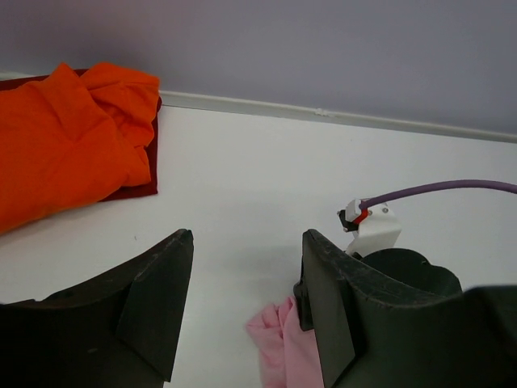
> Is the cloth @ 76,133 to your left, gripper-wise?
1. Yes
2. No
1
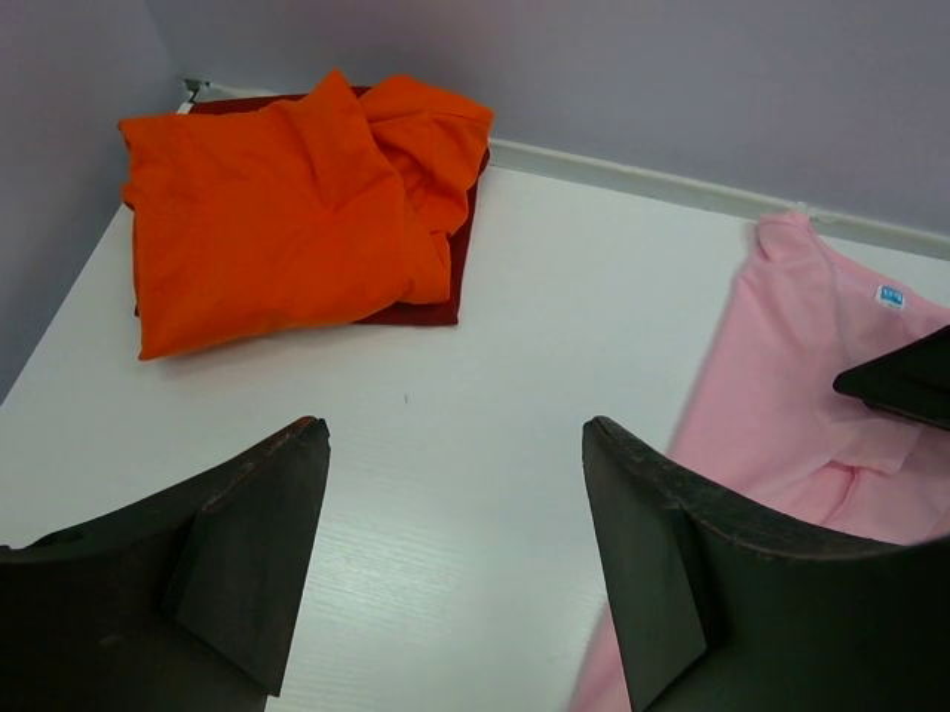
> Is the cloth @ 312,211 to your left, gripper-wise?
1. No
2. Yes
2
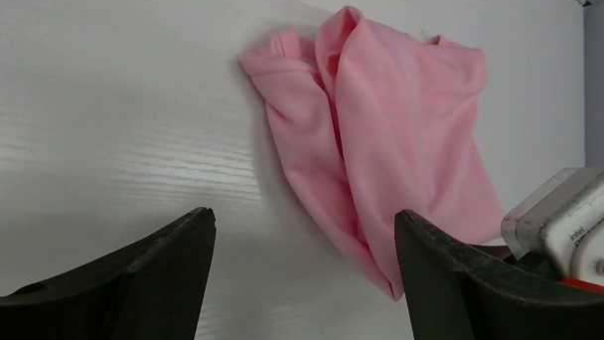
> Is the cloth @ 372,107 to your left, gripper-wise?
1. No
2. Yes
1
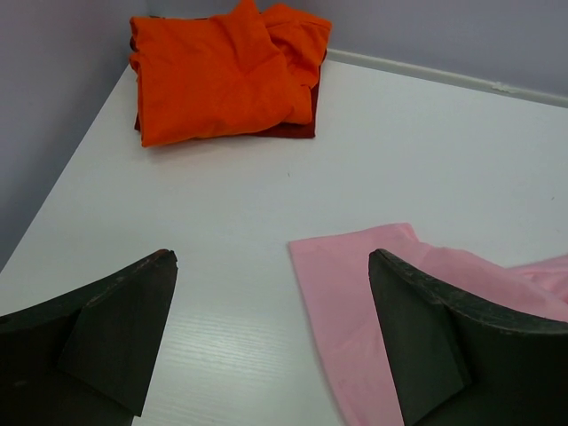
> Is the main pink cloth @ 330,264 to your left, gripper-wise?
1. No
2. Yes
1
